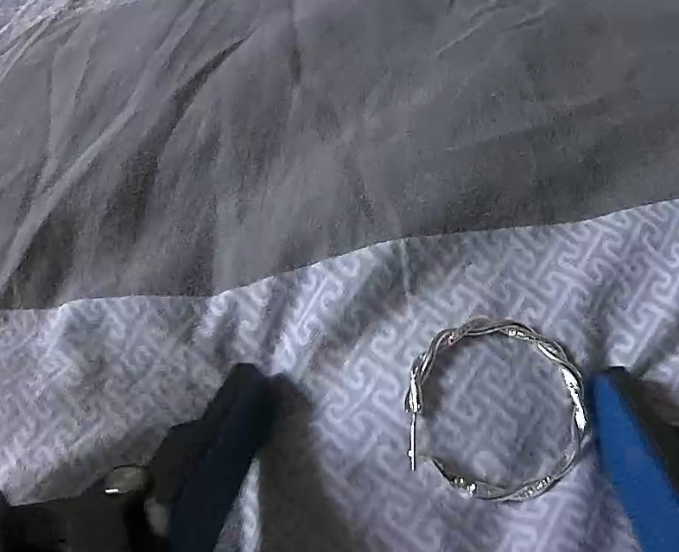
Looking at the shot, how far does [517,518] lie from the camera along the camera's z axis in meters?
0.085

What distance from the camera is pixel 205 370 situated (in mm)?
107

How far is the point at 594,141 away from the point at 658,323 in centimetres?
5.7

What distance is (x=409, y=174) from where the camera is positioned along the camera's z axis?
13.1 cm

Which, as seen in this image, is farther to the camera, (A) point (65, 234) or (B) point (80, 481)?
(A) point (65, 234)

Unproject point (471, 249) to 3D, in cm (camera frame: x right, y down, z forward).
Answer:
(2.9, -0.6, 11.7)

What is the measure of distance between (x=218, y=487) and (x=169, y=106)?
11.8cm

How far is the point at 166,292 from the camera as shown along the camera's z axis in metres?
0.119

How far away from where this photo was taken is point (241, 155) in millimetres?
141

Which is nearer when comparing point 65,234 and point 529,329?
point 529,329

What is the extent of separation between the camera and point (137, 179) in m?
0.141

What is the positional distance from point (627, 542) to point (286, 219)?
10.2cm

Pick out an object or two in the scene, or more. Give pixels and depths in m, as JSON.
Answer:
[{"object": "bed cover", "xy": [331, 129], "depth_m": 0.143}]

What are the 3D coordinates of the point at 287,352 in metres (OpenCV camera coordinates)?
(-0.011, 0.016, 0.108)

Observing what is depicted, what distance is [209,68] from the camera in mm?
166

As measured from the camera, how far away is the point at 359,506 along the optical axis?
8.9 centimetres

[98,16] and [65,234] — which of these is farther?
[98,16]

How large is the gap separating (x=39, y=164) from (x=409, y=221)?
4.67 inches
